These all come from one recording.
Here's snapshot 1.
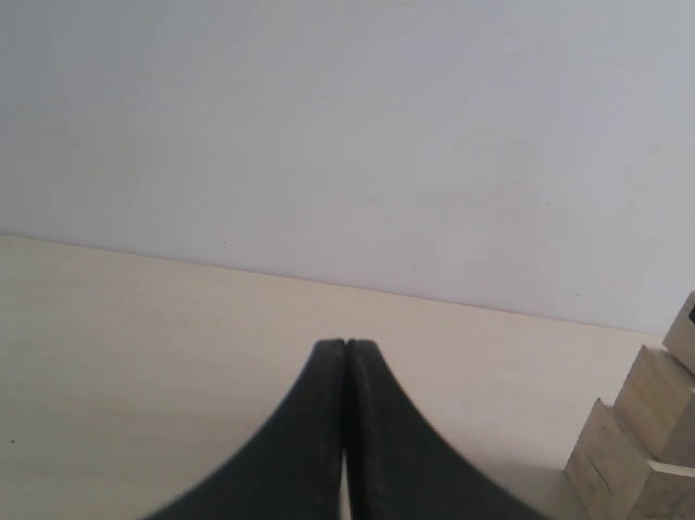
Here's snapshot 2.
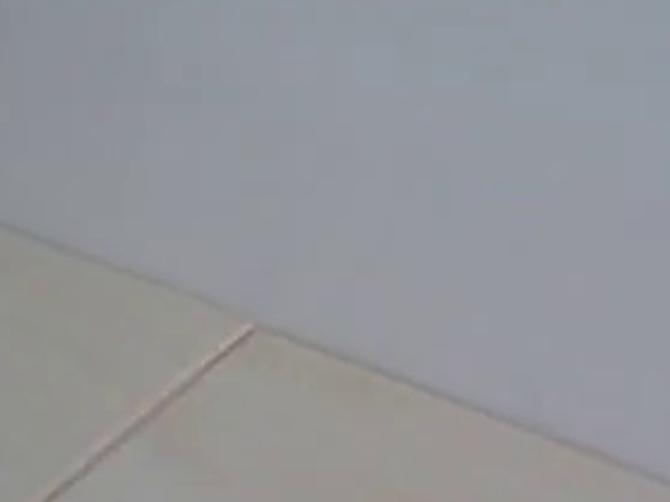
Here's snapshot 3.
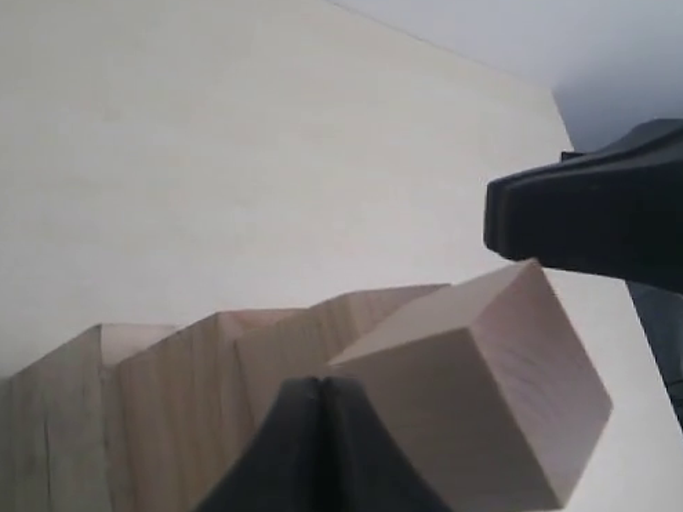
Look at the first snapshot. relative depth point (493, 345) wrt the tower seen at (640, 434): 263 mm
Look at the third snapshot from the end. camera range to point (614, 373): 664 mm
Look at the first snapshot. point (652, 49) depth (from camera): 645 mm
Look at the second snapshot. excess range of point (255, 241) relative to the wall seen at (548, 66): 141 mm
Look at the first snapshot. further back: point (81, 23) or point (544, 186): point (544, 186)
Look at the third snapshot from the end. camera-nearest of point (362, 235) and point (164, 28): point (164, 28)
